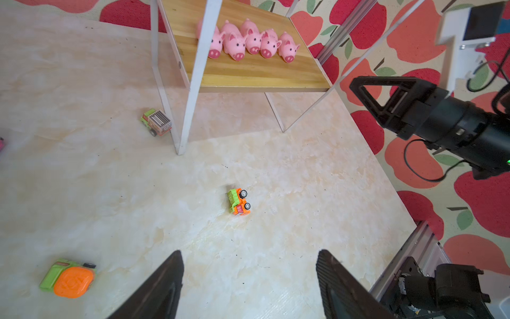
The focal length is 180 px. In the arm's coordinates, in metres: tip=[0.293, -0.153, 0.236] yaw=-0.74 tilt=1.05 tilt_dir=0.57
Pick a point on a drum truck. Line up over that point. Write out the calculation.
Drum truck: pixel (68, 277)
Spot straight below the gripper: (188, 264)
Error right in the picture ≈ -0.127 m
Error up in the picture ≈ -0.012 m
Picture right, in the arm's axes = (cos(yaw), sin(yaw)) = (cos(-0.74), sin(-0.74)) = (0.738, -0.674)
Picture up, in the arm's axes = (-sin(yaw), cos(yaw)) = (0.674, 0.738)
Move = error right × picture right + error up × picture up = -0.127 × (0.738, -0.674) + (-0.012) × (0.674, 0.738) = (-0.102, 0.077) m
Target = tip + move = (0.293, -0.153) + (-0.102, 0.077) = (0.191, -0.076) m
Length of the move = √((-0.102)² + 0.077²) = 0.128 m
Lined up already (within 0.02 m)? 0.128 ≥ 0.02, so no
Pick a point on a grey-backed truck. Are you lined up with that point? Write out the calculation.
Grey-backed truck: pixel (156, 122)
Spot straight below the gripper: (188, 264)
Error right in the picture ≈ -0.092 m
Error up in the picture ≈ 0.197 m
Picture right, in the arm's axes = (cos(yaw), sin(yaw)) = (cos(-0.74), sin(-0.74)) = (0.738, -0.674)
Picture up, in the arm's axes = (-sin(yaw), cos(yaw)) = (0.674, 0.738)
Move = error right × picture right + error up × picture up = -0.092 × (0.738, -0.674) + 0.197 × (0.674, 0.738) = (0.065, 0.207) m
Target = tip + move = (0.293, -0.153) + (0.065, 0.207) = (0.358, 0.054) m
Length of the move = √(0.065² + 0.207²) = 0.217 m
Lined up (within 0.02 m)? 0.217 ≥ 0.02, so no
